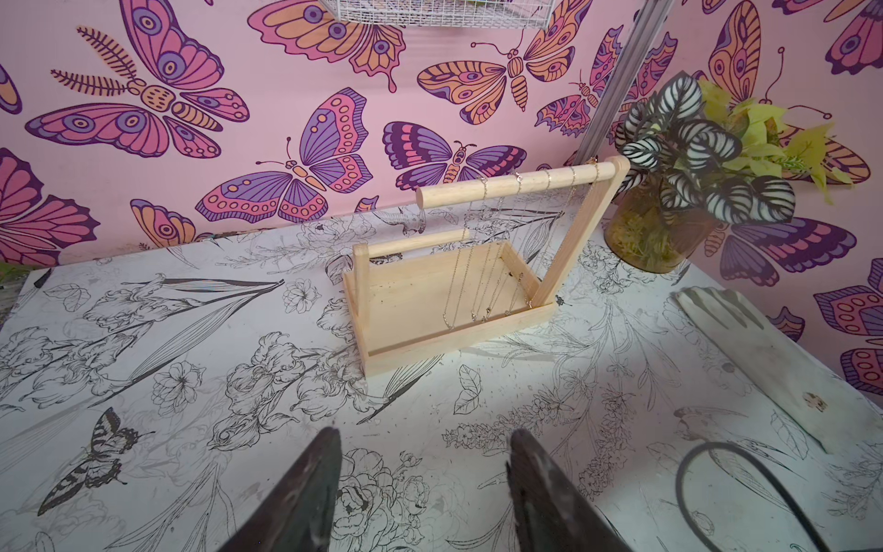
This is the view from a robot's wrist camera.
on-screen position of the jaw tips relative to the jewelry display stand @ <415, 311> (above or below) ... below
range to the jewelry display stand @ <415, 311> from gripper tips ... 379 mm
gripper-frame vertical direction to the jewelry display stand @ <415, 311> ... down
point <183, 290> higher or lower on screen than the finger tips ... higher
